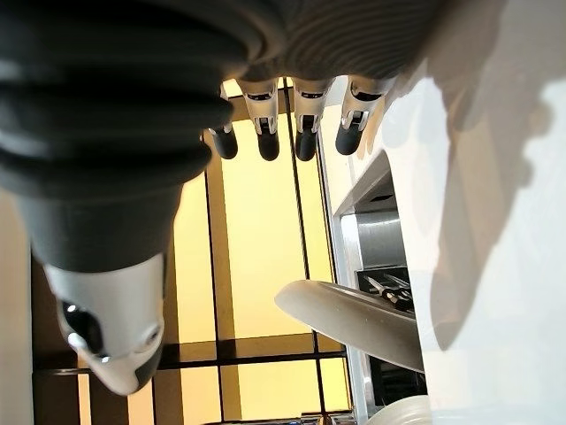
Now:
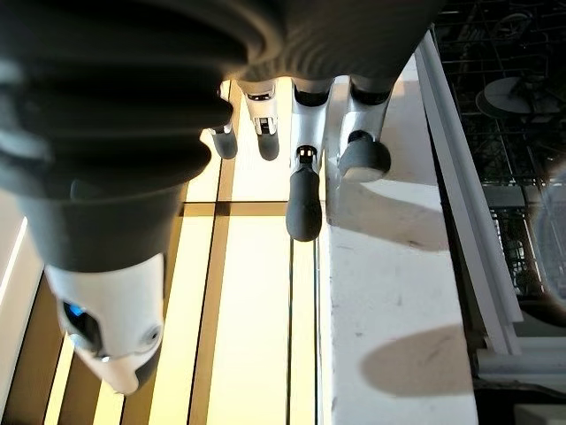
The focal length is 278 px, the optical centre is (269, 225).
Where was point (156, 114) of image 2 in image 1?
on the gripper
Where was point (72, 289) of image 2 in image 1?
on the gripper
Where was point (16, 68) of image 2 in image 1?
on the gripper
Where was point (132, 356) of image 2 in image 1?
on the gripper
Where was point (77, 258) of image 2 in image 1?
on the gripper
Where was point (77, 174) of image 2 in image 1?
on the gripper
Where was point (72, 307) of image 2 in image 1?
on the gripper
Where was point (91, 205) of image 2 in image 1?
on the gripper
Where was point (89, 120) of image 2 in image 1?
on the gripper
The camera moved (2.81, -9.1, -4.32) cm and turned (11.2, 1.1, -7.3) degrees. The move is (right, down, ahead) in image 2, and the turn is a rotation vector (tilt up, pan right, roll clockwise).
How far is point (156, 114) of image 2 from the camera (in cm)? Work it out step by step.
In image 1: it moves with the camera, so can't triangulate
Depth by eye: about 5.4 cm
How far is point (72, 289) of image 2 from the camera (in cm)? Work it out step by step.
In image 1: it moves with the camera, so can't triangulate
Depth by eye: about 6.4 cm
